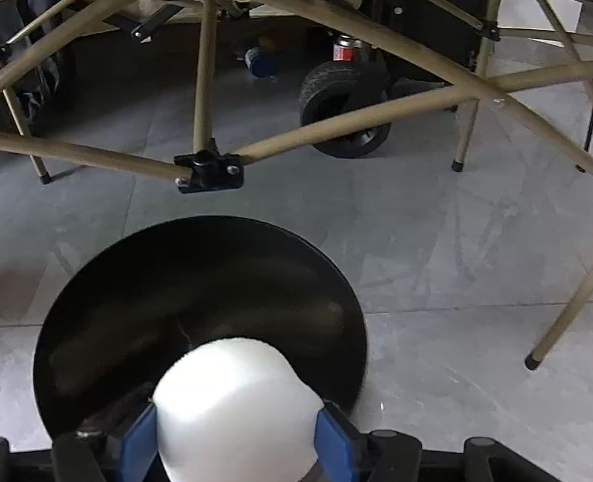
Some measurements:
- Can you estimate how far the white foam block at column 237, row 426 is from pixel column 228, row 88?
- Somewhere around 103.6 centimeters.
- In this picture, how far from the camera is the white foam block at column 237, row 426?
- Roughly 11.8 centimeters.
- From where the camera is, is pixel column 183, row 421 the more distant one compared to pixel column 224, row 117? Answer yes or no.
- No.
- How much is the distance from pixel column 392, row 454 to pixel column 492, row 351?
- I get 56.7 centimeters.
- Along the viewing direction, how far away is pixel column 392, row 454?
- 8.3 centimeters or so.
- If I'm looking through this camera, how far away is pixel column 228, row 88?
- I'd estimate 105.1 centimeters.
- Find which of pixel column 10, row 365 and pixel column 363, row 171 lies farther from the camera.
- The farther one is pixel column 363, row 171.
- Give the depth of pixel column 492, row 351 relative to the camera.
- It's roughly 57.8 centimeters from the lens.
